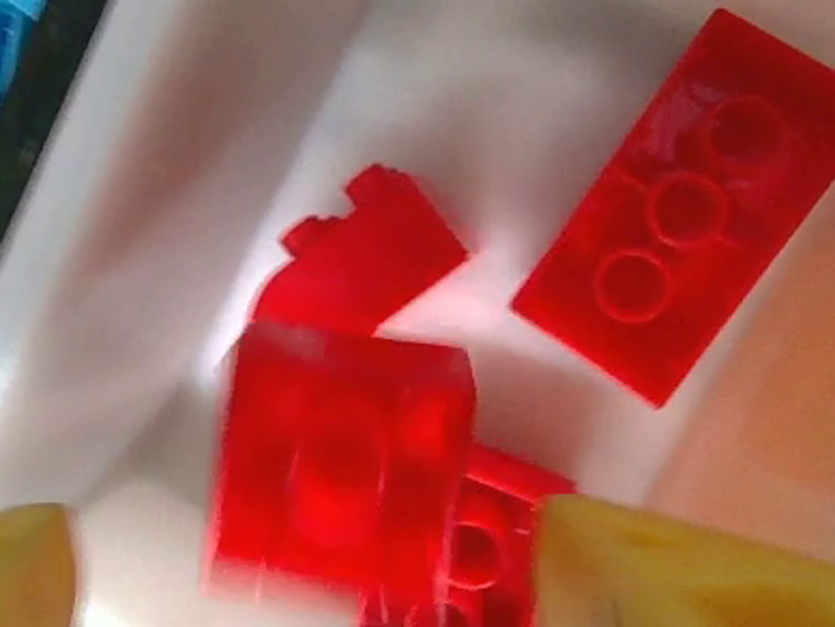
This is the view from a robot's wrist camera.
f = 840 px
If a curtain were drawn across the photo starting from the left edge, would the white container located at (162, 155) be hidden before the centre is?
Yes.
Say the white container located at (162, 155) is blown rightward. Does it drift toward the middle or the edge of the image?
The middle.
